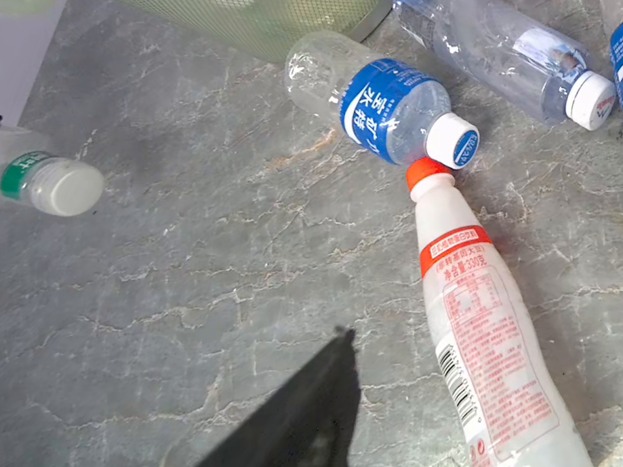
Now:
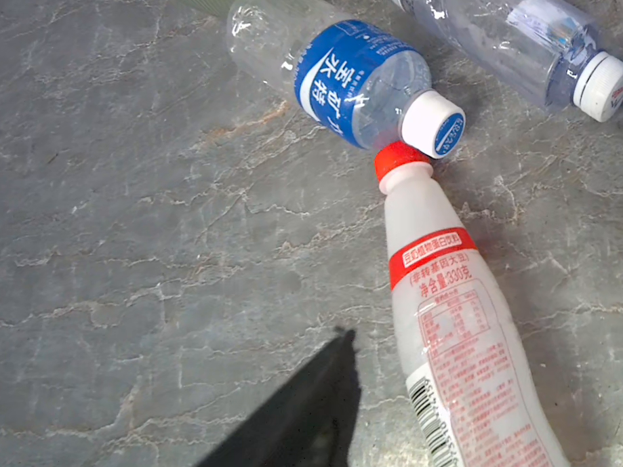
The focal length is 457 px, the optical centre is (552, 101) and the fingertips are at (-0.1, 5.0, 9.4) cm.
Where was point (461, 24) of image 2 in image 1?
[473, 55]
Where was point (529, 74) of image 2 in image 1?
[530, 94]
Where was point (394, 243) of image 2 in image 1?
[423, 241]
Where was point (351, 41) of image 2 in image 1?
[383, 76]
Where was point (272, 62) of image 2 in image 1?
[321, 98]
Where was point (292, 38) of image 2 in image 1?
[337, 77]
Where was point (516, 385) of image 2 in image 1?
[524, 350]
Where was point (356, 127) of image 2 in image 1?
[389, 146]
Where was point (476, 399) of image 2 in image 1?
[490, 359]
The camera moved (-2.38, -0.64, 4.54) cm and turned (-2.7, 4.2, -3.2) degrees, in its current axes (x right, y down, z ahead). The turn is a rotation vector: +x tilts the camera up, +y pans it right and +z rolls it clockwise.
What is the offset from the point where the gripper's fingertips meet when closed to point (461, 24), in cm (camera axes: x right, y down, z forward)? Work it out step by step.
Same point in image 1: (473, 55)
Lens distortion: small, but non-square pixels can throw off triangulation
Estimated depth ≈ 25.6 cm
Right of the camera ≈ -5.1 cm
Down from the camera ≈ -4.1 cm
From the fingertips = (right, down, depth) − fingertips = (-5.1, -4.1, 25.6) − (-0.1, 5.0, 9.4) = (-5.0, -9.1, 16.2) cm
Between the fingers? no
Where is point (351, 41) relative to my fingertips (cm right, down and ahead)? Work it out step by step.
Same point in image 1: (383, 76)
Lens distortion: small
With the camera's turn undone = (383, 76) rotated by (2.7, -4.2, 3.2) degrees = (345, 43)
Shift in x = 345 − 351 = -6 px, too small to triangulate
Estimated depth ≈ 25.6 cm
Right of the camera ≈ -11.3 cm
Down from the camera ≈ -3.1 cm
From the fingertips = (right, down, depth) − fingertips = (-11.3, -3.1, 25.6) − (-0.1, 5.0, 9.4) = (-11.2, -8.1, 16.2) cm
Between the fingers? no
